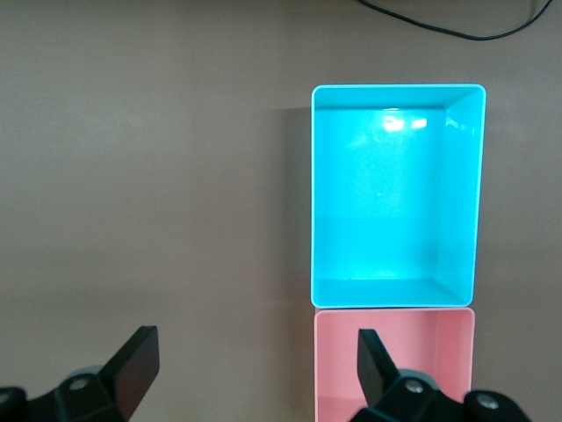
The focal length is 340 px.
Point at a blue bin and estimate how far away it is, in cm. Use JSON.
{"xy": [397, 149], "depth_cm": 57.6}
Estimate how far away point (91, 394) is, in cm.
10.2
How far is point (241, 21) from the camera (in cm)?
55.6
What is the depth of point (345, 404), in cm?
63.1
